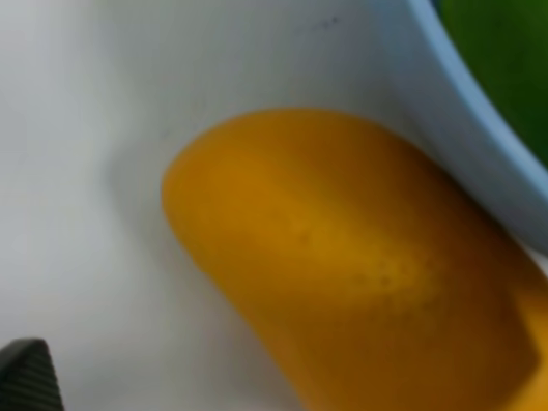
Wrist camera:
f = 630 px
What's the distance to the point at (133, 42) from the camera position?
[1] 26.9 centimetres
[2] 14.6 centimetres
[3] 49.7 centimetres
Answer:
[2] 14.6 centimetres
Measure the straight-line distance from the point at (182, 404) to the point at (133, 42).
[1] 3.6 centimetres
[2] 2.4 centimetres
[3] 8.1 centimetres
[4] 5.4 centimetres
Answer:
[3] 8.1 centimetres
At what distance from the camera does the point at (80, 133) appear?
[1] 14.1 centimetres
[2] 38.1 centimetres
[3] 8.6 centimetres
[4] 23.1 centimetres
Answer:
[1] 14.1 centimetres
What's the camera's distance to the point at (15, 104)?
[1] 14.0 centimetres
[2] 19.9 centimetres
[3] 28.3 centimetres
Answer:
[1] 14.0 centimetres
